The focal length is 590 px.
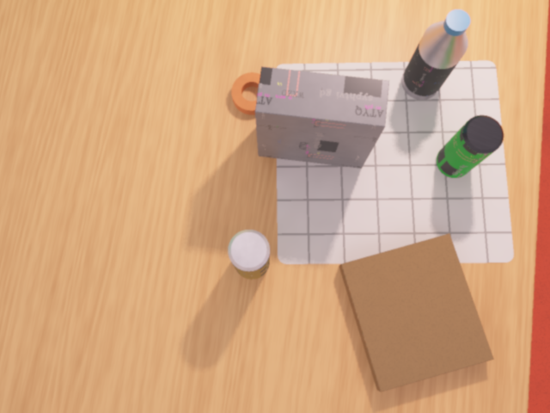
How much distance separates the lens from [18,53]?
3.063ft

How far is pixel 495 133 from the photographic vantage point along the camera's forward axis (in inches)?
30.31

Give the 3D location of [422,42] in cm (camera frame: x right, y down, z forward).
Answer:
(19.9, -22.1, 80.1)

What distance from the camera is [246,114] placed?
3.001 feet

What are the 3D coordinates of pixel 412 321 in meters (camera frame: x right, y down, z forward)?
(0.190, 0.159, 0.823)

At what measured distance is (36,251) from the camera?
34.19 inches

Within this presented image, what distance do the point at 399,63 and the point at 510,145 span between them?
0.21 metres

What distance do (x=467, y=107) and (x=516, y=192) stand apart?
0.15 metres

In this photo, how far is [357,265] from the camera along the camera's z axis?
838 mm

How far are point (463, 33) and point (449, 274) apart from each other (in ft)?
1.07

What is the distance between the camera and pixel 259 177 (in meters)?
0.89

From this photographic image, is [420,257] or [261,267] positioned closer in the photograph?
[261,267]

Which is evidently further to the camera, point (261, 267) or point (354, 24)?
point (354, 24)

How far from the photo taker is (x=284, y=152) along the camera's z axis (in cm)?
86.5

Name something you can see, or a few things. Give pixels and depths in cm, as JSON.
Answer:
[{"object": "bottle", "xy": [436, 56], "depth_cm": 79.0}, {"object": "can", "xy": [249, 254], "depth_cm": 73.6}, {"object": "box", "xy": [319, 116], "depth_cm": 71.5}]

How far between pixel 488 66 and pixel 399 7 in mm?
170

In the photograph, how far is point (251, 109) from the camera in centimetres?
89.6
